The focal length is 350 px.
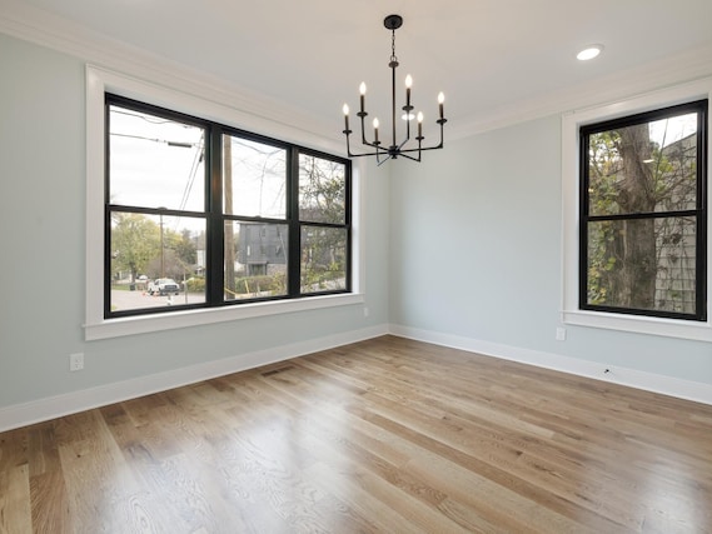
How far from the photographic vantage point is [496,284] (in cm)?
403

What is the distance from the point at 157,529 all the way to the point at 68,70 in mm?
3005

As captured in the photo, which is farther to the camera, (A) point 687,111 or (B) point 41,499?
(A) point 687,111

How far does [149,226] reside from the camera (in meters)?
3.07

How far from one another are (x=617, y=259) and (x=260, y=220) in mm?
3592

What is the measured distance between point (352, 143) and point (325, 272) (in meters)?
1.72

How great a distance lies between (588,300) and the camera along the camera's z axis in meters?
3.51

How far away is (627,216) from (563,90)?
1351 mm

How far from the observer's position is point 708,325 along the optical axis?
9.20 feet

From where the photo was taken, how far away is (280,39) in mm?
2644

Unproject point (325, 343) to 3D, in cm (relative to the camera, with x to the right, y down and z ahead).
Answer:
(-37, 95, 439)

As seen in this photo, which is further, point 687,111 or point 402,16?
point 687,111

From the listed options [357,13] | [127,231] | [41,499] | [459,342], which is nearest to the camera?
[41,499]

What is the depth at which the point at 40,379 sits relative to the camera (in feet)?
8.06

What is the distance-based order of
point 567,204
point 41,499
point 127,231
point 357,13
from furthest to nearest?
point 567,204 → point 127,231 → point 357,13 → point 41,499

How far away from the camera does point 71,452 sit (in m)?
2.09

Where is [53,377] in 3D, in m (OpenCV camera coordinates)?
(-2.15, 0.78, 2.51)

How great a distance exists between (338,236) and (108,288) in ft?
8.74

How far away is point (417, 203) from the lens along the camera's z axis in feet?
15.7

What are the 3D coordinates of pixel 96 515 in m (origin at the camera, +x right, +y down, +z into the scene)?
(-1.16, 1.11, 1.58)

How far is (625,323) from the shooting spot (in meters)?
3.21

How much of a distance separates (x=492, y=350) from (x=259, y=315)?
2648 mm

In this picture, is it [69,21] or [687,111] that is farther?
[687,111]
